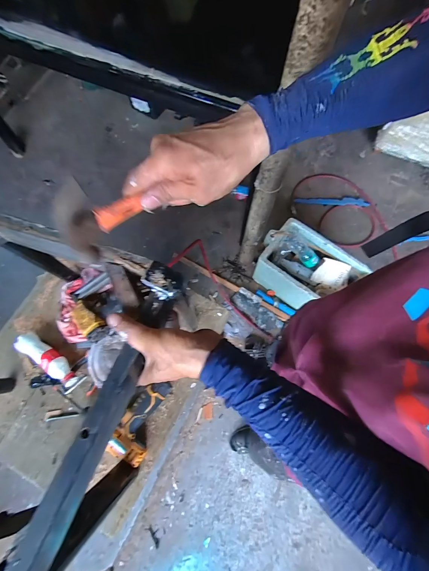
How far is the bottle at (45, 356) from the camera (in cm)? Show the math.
Endpoints: (17, 336), (76, 383)
True size ≈ 19.8 cm
Size in the image = √((76 - 17)² + (383 - 336)²) = 75 px
Focal length ≈ 260 px
Distance from the camera = focal length · true size / size in the image = 260 · 19.8 / 75 = 68.6 cm
